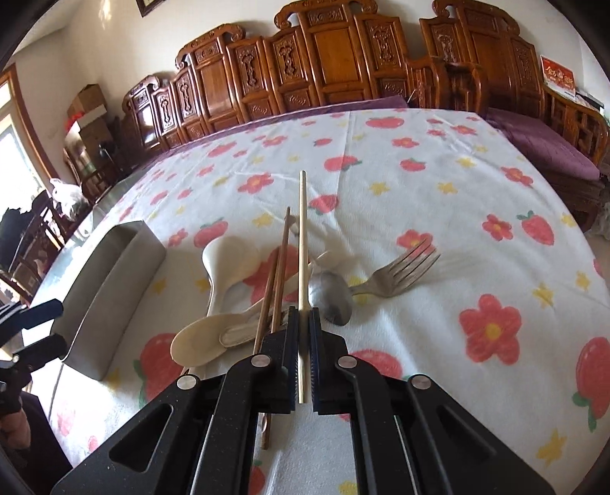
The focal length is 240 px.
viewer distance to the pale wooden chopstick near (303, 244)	15.4cm
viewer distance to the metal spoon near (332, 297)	15.8cm
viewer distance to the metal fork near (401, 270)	17.5cm
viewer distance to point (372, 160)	30.5cm
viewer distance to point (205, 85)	109.3cm
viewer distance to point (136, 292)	22.5cm
